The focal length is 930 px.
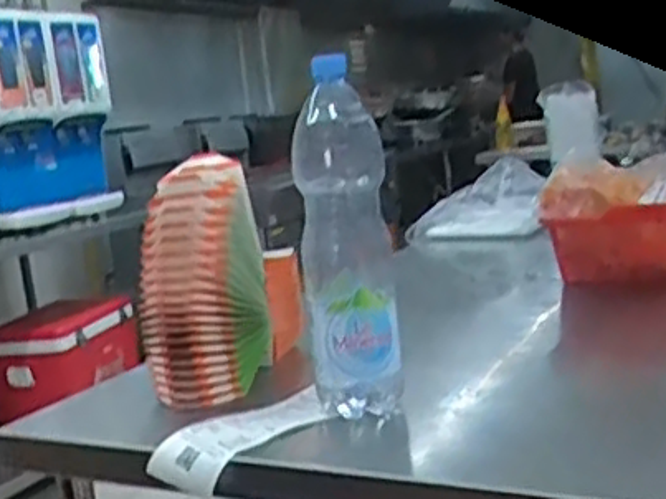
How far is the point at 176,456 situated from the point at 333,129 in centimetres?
34.5

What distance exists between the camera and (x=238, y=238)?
1063mm

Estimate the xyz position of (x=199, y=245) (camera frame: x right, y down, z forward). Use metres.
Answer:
(-0.145, -0.005, 1.009)

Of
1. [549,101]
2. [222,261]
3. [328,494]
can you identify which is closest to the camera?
[328,494]

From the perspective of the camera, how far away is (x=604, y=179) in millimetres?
1478

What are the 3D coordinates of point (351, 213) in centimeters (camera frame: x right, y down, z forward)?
(1.8, -3.5, 91.6)

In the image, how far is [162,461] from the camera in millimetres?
867

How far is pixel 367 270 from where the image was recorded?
3.046 ft

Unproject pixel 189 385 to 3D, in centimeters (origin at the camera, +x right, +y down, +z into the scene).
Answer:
(-15.6, 14.8, 100.7)

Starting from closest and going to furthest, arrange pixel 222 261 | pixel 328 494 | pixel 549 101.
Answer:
pixel 328 494 < pixel 222 261 < pixel 549 101

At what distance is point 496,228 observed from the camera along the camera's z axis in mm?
2106

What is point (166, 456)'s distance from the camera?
0.868 m

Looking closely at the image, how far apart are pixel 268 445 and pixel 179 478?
0.090 m

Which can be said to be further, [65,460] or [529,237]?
[529,237]

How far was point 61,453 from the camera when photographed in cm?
95.4

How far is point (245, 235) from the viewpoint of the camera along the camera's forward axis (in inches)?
42.02

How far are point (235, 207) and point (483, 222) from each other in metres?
1.181

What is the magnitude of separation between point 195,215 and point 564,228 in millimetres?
703

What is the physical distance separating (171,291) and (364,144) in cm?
27.7

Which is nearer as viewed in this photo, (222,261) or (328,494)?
(328,494)

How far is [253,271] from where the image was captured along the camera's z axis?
1073 millimetres

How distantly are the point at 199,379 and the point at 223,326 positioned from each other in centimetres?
6.3

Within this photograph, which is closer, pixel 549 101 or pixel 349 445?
pixel 349 445
